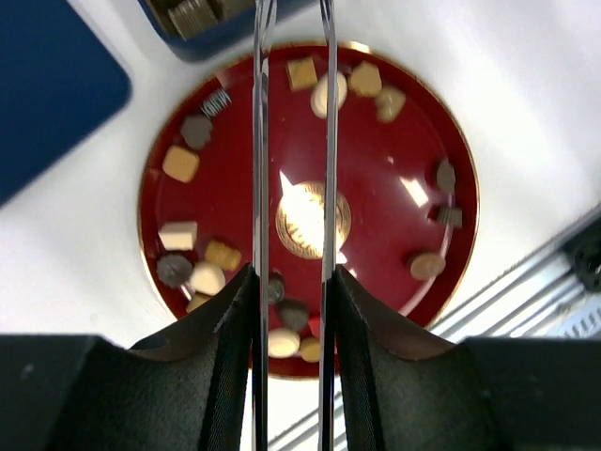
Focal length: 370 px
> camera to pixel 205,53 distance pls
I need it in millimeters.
282 mm
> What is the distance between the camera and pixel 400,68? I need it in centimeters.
30.4 cm
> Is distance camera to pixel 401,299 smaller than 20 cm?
Nope
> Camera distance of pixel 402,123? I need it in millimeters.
335 mm
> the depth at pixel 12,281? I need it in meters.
0.324 m
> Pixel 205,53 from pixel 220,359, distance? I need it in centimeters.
27.1 cm
